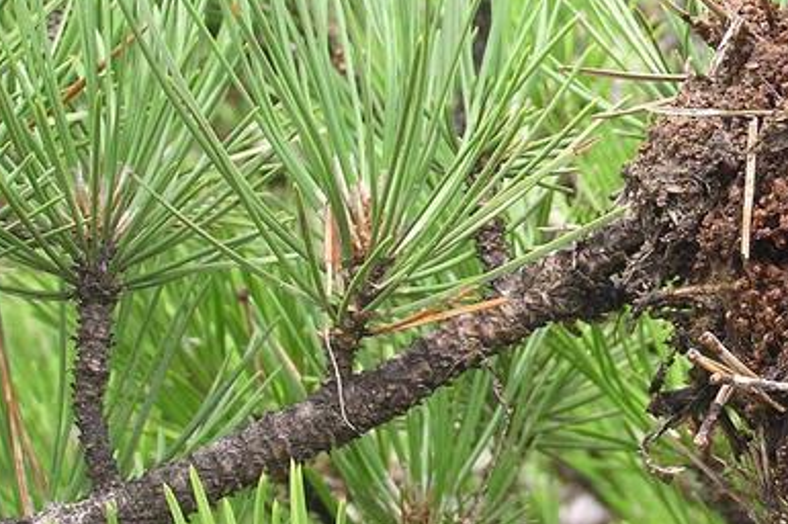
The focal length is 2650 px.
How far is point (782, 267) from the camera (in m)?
0.46
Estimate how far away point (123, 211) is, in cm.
49.8
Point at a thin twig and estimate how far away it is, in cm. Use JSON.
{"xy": [95, 371], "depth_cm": 49.5}
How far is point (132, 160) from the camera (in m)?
0.49
